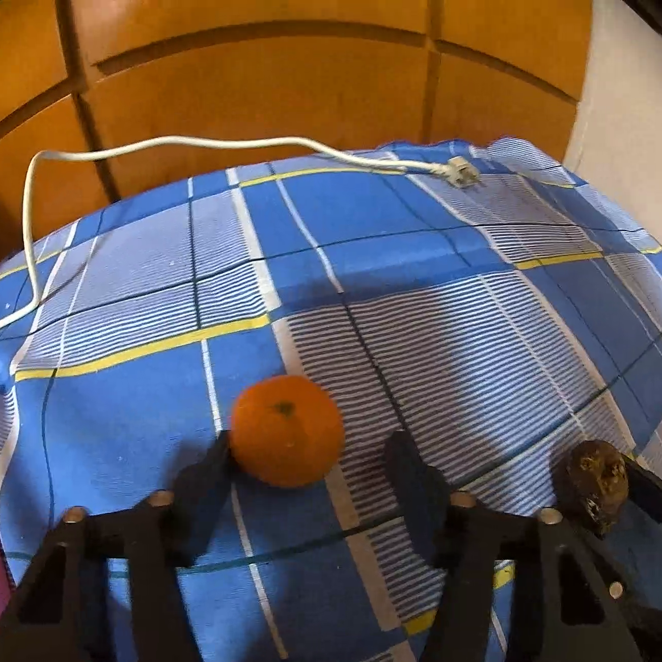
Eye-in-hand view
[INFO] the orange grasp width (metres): 0.037
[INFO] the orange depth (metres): 0.093
